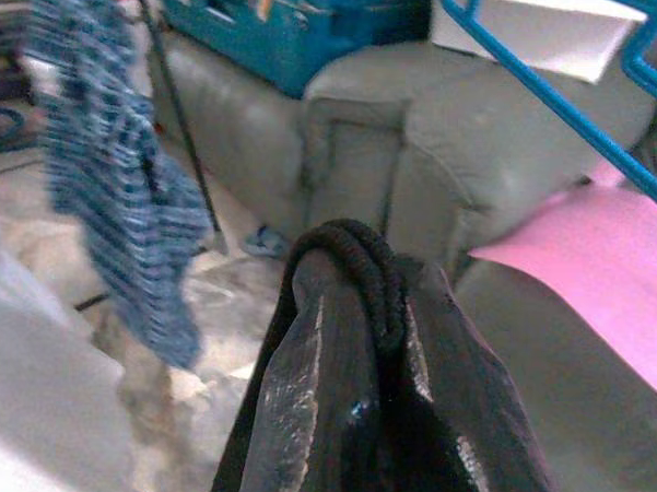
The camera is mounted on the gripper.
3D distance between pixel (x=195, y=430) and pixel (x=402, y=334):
85.7 centimeters
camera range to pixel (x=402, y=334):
6.7 centimeters
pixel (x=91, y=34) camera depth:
34.3 centimeters
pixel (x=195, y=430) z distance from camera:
81.8 centimeters
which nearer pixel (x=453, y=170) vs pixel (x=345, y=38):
pixel (x=453, y=170)
